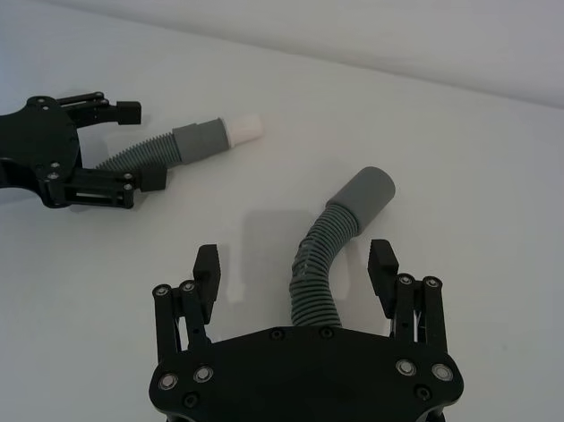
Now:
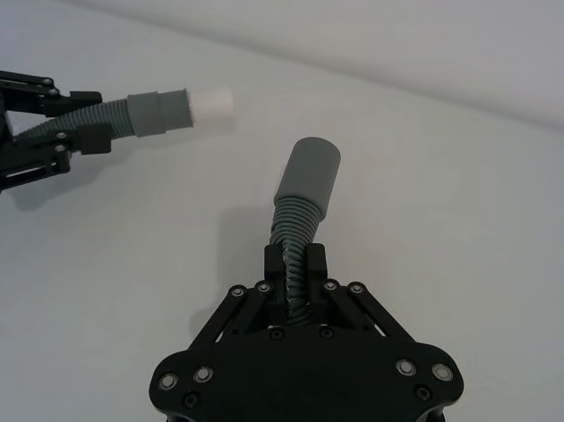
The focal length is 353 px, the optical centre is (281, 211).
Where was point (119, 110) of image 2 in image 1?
moved
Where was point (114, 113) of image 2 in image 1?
moved
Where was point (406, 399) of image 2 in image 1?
on the gripper
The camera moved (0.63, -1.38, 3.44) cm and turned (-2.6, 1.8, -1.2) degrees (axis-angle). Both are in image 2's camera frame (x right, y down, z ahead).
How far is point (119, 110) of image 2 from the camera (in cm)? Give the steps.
Same point in image 1: it moved, so can't triangulate
Estimated depth: about 20.2 cm
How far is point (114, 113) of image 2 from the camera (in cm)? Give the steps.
Same point in image 1: it moved, so can't triangulate
Estimated depth: about 20.1 cm
